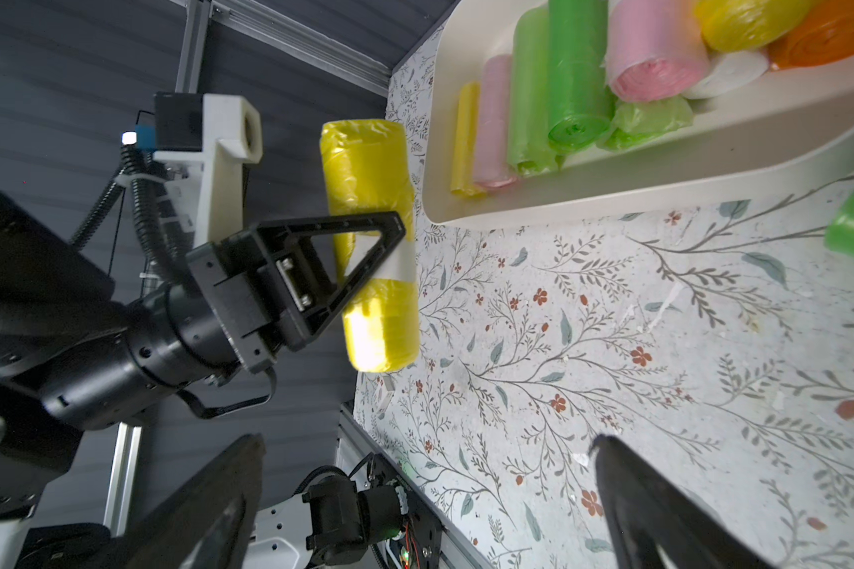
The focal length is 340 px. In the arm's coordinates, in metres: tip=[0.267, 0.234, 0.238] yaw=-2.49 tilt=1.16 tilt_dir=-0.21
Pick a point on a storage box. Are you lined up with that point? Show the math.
Storage box: pixel (787, 133)
Going straight down, the gripper lands at: (730, 414)
Error right in the image ≈ 0.063 m
Error up in the image ≈ 0.153 m
Image right, in the arm's axes = (cos(yaw), sin(yaw)) = (cos(-2.49), sin(-2.49)) = (-0.795, -0.606)
Image up, in the arm's axes = (-sin(yaw), cos(yaw)) = (0.606, -0.795)
Move = error right × image right + error up × image up = 0.063 × (-0.795, -0.606) + 0.153 × (0.606, -0.795) = (0.043, -0.160) m
New position = tip + move = (0.267, 0.234) + (0.043, -0.160) = (0.310, 0.074) m
Distance to move = √(0.043² + (-0.160)²) = 0.166 m
Lined up (within 0.02 m)? 0.166 ≥ 0.02, so no
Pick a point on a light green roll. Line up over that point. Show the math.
Light green roll: pixel (531, 155)
Going straight down, the gripper lands at: (730, 414)
Error right in the image ≈ -0.090 m
Error up in the image ≈ 0.207 m
Image right, in the arm's axes = (cos(yaw), sin(yaw)) = (cos(-2.49), sin(-2.49)) = (-0.795, -0.606)
Image up, in the arm's axes = (-sin(yaw), cos(yaw)) = (0.606, -0.795)
Move = error right × image right + error up × image up = -0.090 × (-0.795, -0.606) + 0.207 × (0.606, -0.795) = (0.197, -0.110) m
New position = tip + move = (0.267, 0.234) + (0.197, -0.110) = (0.464, 0.124) m
Distance to move = √(0.197² + (-0.110)²) = 0.226 m
Lined up to begin with (within 0.02 m)? 0.226 ≥ 0.02, so no
